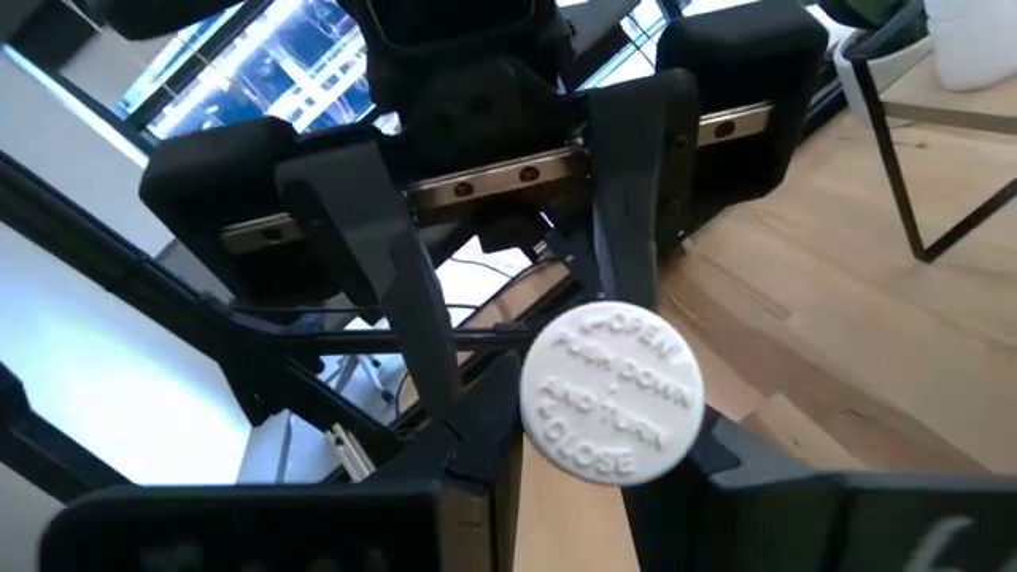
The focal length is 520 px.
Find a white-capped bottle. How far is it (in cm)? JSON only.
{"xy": [973, 24], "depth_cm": 25.0}
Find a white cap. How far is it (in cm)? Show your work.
Location: (612, 402)
Edge pixels: (522, 393), (703, 393)
Size in the image = 703 - 522 = 181 px
Real size ~ 2.3 cm
Depth = focal length * real size / size in the image = 520 * 2.3 / 181 = 6.6 cm
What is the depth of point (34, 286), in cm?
250.7
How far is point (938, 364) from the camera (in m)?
0.332
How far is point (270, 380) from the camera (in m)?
0.522
